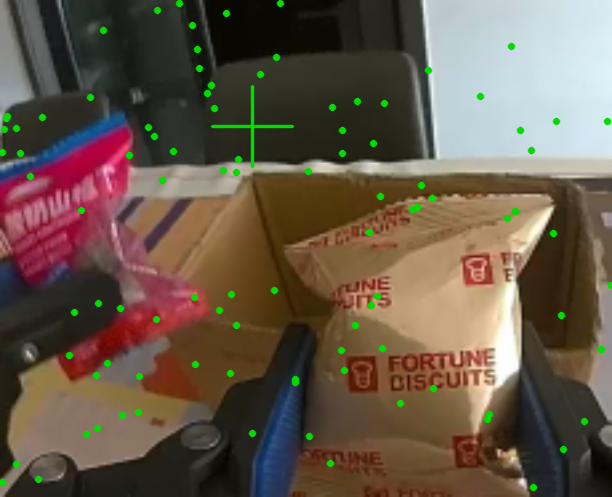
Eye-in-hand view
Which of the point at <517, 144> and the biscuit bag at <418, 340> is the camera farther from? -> The point at <517, 144>
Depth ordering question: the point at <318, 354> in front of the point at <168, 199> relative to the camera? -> Yes
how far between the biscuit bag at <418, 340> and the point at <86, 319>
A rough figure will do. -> 10 cm
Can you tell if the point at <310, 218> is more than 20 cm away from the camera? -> Yes
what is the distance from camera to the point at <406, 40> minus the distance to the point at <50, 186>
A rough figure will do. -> 116 cm
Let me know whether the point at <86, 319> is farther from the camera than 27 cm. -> No
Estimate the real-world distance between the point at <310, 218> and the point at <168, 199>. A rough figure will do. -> 40 cm
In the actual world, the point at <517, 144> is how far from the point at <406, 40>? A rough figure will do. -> 43 cm
